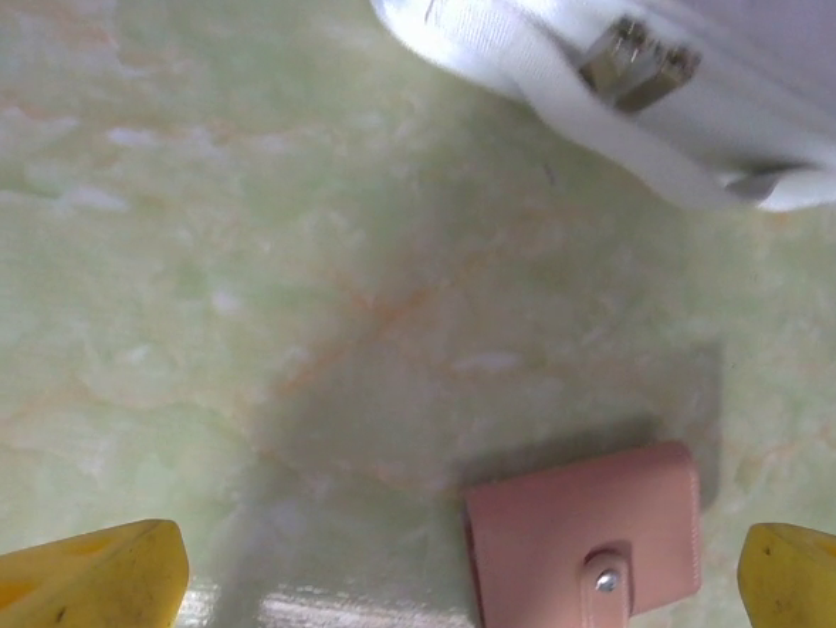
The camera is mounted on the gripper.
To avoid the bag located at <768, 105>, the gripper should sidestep left.
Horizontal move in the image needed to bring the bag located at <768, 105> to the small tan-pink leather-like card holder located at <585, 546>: left.
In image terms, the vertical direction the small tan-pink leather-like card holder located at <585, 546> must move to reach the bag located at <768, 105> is up.
